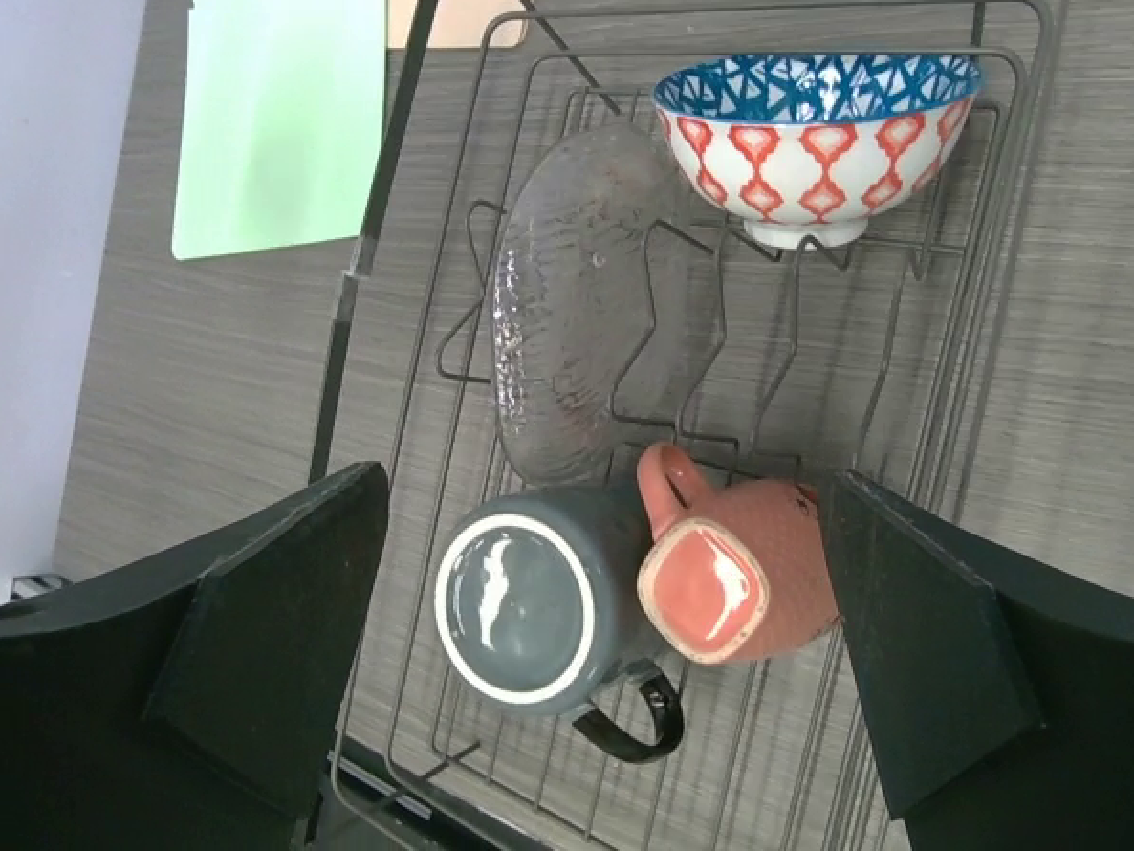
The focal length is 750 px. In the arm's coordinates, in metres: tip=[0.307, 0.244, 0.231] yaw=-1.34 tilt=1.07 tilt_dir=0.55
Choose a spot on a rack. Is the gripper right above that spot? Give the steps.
Rack: at (918, 287)
Spot straight below the gripper: (840, 481)
Offset right in the image ≈ 0.036 m
Offset up in the image ≈ 0.084 m
Image right, in the arm's axes = (cos(yaw), sin(yaw)) = (cos(-1.34), sin(-1.34)) = (0.229, -0.973)
Image up, in the arm's axes = (-sin(yaw), cos(yaw)) = (0.973, 0.229)
Move = offset right × image right + offset up × image up = 0.036 × (0.229, -0.973) + 0.084 × (0.973, 0.229) = (0.090, -0.016) m
Goal = tip + move = (0.307, 0.244) + (0.090, -0.016) = (0.397, 0.228) m
Distance to move = √(0.090² + (-0.016)²) = 0.091 m
Lined up (within 0.02 m)? 0.091 ≥ 0.02, so no
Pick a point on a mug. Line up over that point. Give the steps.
Mug: at (540, 616)
Spot straight below the gripper: (840, 481)
Offset right in the image ≈ -0.086 m
Offset up in the image ≈ -0.051 m
Image right, in the arm's axes = (cos(yaw), sin(yaw)) = (cos(-1.34), sin(-1.34)) = (0.229, -0.973)
Image up, in the arm's axes = (-sin(yaw), cos(yaw)) = (0.973, 0.229)
Move = offset right × image right + offset up × image up = -0.086 × (0.229, -0.973) + (-0.051) × (0.973, 0.229) = (-0.069, 0.072) m
Goal = tip + move = (0.307, 0.244) + (-0.069, 0.072) = (0.238, 0.316) m
Distance to move = √((-0.069)² + 0.072²) = 0.100 m
Lined up before the move (within 0.02 m)? 0.100 ≥ 0.02, so no
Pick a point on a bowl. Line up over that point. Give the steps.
Bowl: at (807, 144)
Spot straight below the gripper: (840, 481)
Offset right in the image ≈ 0.018 m (as if seen from straight overhead; perspective puts the point's pixel left of the landing spot)
Offset up in the image ≈ 0.105 m
Image right, in the arm's axes = (cos(yaw), sin(yaw)) = (cos(-1.34), sin(-1.34)) = (0.229, -0.973)
Image up, in the arm's axes = (-sin(yaw), cos(yaw)) = (0.973, 0.229)
Move = offset right × image right + offset up × image up = 0.018 × (0.229, -0.973) + 0.105 × (0.973, 0.229) = (0.106, 0.007) m
Goal = tip + move = (0.307, 0.244) + (0.106, 0.007) = (0.413, 0.251) m
Distance to move = √(0.106² + 0.007²) = 0.106 m
Lined up before the move (within 0.02 m)? 0.106 ≥ 0.02, so no
